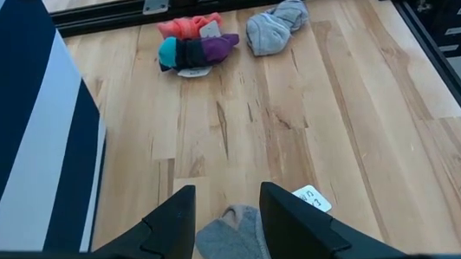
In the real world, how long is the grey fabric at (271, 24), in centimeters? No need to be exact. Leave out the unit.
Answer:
12
